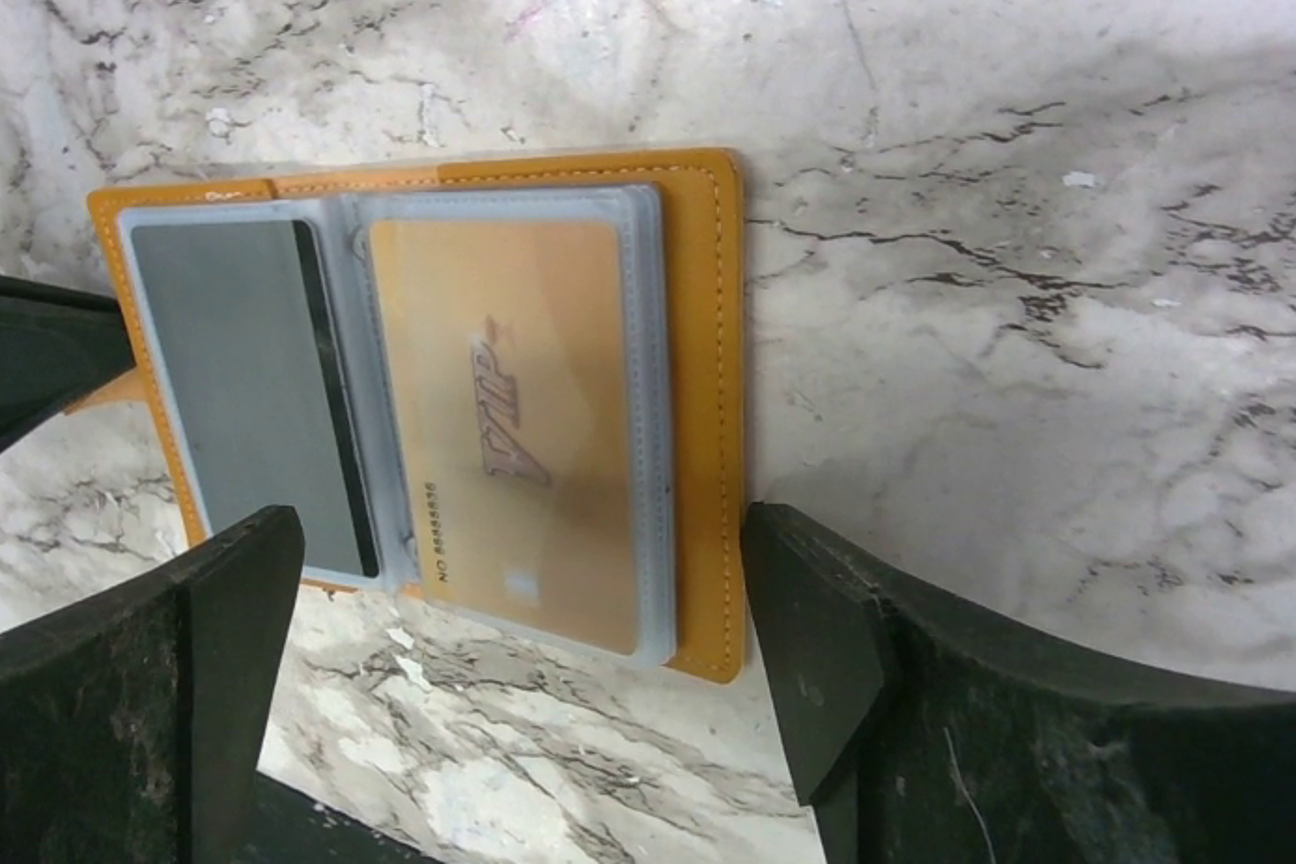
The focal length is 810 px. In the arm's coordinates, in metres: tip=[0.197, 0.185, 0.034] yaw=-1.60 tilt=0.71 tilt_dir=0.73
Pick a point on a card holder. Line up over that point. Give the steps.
Card holder: pixel (512, 452)
Where the gripper would land: (551, 499)
Offset right in the picture: about -0.008 m
Offset up in the picture: about 0.008 m
Picture right, in the arm's axes = (cos(yaw), sin(yaw)) = (cos(-1.60), sin(-1.60)) = (-0.029, -1.000)
Picture up, in the arm's axes = (-sin(yaw), cos(yaw)) = (1.000, -0.029)
Move = offset right * picture right + offset up * picture up = -0.008 * (-0.029, -1.000) + 0.008 * (1.000, -0.029) = (0.008, 0.008) m
Target = tip + move = (0.197, 0.185) + (0.008, 0.008) = (0.205, 0.193) m
Length of the move = sqrt(0.008^2 + 0.008^2) = 0.011 m
Lined up before the move (within 0.02 m)? 0.011 < 0.02, so yes
